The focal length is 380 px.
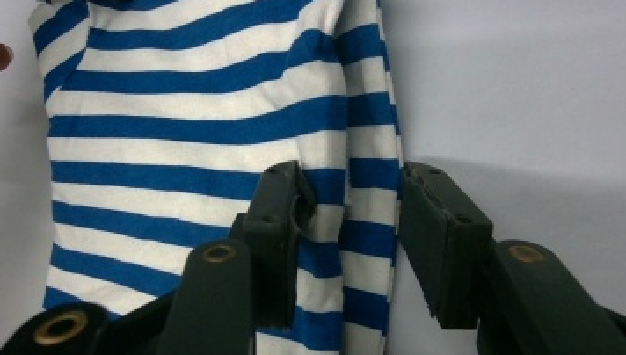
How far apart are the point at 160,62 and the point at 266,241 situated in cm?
10.4

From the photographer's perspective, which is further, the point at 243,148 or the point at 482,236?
the point at 243,148

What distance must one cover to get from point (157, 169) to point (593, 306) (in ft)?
0.428

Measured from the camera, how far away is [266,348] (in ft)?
0.321

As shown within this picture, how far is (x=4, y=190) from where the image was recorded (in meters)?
0.211

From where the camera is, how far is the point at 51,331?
0.055 meters

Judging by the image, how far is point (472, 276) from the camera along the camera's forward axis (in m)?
0.070

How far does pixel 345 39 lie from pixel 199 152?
0.062 m

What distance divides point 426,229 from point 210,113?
0.087 m

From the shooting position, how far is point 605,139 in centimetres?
9.3

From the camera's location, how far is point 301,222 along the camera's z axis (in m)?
0.090

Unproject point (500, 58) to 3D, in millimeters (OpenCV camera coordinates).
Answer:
(53, -34, 107)

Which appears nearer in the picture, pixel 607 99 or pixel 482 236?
pixel 482 236

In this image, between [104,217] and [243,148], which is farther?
[104,217]

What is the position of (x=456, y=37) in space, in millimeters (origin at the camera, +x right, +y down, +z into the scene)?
(43, -42, 113)

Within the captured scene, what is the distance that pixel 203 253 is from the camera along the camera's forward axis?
0.068 meters

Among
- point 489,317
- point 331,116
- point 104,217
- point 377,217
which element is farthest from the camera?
point 104,217

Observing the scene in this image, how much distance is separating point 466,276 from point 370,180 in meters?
0.047

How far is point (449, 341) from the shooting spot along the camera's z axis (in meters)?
0.102

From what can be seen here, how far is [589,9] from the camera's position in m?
0.099

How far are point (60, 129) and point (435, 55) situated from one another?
147 millimetres

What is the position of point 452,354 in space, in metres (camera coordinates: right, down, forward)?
(0.037, 0.047, 0.102)

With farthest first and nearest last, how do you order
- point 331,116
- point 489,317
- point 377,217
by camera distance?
1. point 377,217
2. point 331,116
3. point 489,317
